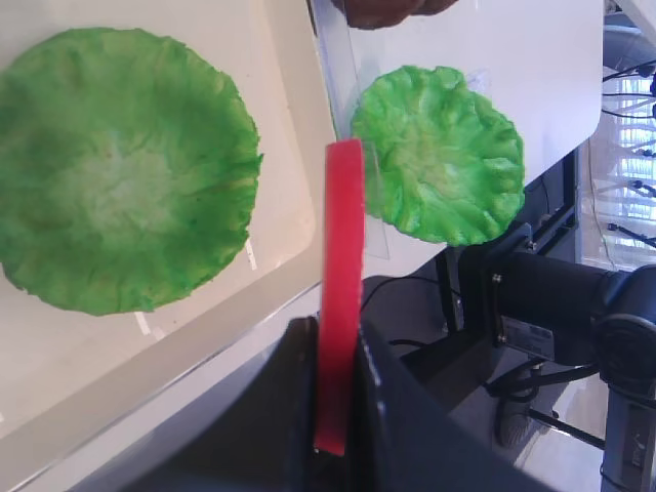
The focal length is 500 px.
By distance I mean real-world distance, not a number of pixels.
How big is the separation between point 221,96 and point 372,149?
0.10m

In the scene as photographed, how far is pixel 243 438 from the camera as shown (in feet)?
0.23

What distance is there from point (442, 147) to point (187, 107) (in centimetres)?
15.3

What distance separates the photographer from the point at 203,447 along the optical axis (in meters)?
0.07

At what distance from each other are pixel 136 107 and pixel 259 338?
6.19 inches

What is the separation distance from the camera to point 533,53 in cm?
48.1

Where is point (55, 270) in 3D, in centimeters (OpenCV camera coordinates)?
(-10.5, 1.8, 19.4)

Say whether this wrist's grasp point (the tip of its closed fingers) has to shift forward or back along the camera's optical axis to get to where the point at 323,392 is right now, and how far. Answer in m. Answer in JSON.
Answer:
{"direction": "back", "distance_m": 0.020}

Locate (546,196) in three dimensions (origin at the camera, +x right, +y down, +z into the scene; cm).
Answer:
(95.8, -12.0, 222.6)

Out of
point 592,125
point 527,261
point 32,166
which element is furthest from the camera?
point 592,125

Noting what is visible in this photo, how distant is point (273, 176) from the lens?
0.940 feet

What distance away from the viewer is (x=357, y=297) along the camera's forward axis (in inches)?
3.95

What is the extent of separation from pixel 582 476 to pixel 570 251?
1365 millimetres

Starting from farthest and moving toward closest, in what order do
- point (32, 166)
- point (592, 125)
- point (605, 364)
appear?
point (592, 125), point (605, 364), point (32, 166)

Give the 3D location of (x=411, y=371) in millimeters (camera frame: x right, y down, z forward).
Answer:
(78, 141, 479)

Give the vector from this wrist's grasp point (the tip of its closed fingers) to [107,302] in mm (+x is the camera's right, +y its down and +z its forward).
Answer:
(-93, 5, 89)

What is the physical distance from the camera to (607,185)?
3079 mm

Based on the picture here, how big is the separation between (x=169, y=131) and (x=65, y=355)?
4.31 inches

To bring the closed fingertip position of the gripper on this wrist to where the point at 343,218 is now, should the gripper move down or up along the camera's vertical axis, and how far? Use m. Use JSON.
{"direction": "up", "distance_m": 0.029}

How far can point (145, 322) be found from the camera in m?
0.25

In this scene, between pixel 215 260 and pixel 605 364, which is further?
pixel 605 364

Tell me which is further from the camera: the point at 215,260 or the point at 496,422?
the point at 496,422

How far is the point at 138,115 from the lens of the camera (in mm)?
207

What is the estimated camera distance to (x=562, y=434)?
3156 millimetres

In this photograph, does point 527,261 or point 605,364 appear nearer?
point 605,364

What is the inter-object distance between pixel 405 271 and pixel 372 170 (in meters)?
0.12

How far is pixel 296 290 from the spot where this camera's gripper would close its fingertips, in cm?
16.7
